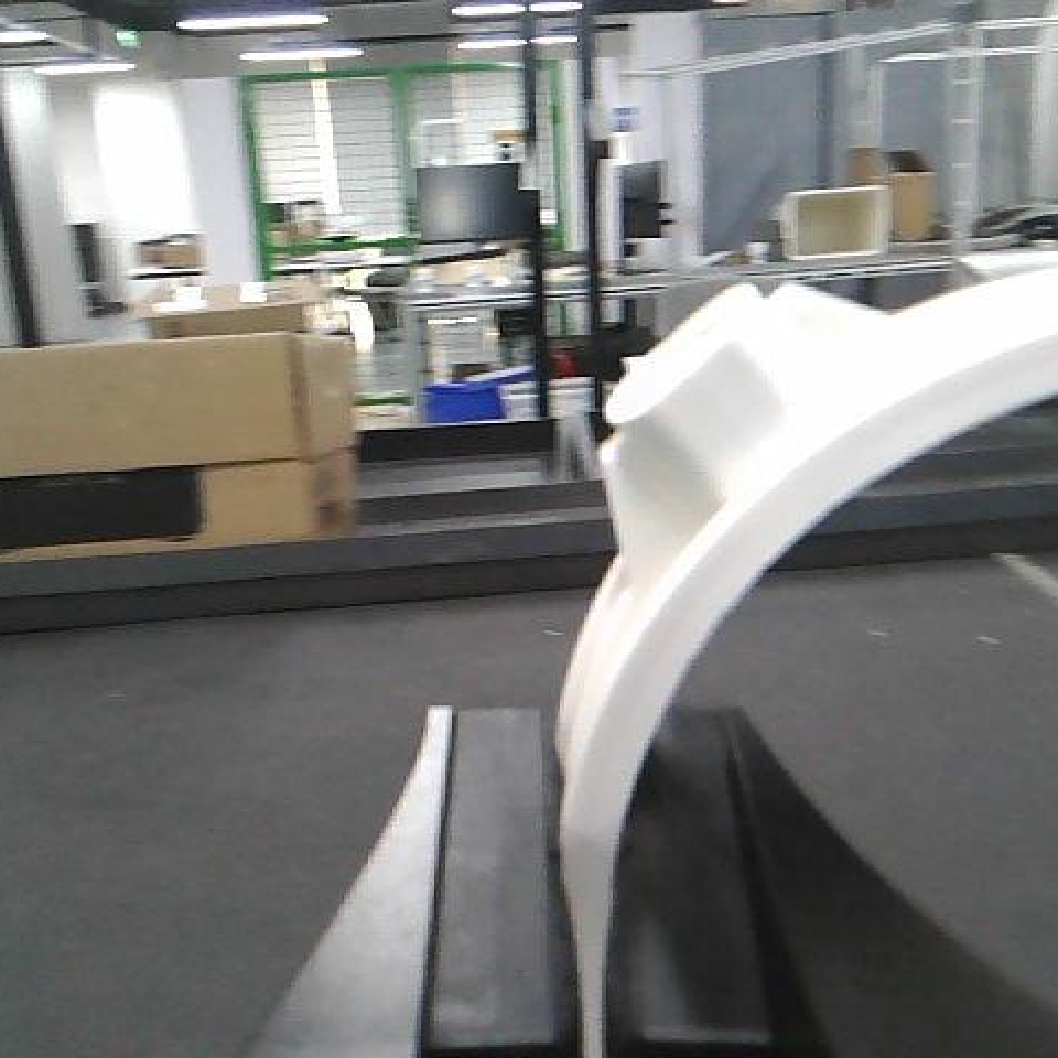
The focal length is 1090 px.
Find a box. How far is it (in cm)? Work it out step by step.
Position in the image: (190, 441)
Edge pixels: (107, 345), (120, 552)
Size in pixels = sqrt((120 - 107)^2 + (552 - 345)^2) = 207 px
Real size: about 21.5 cm
Distance from the camera = focal length * real size / size in pixels = 1090 * 21.5 / 207 = 113.2 cm
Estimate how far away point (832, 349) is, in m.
0.095
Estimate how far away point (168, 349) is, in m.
1.081
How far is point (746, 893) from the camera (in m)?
0.083
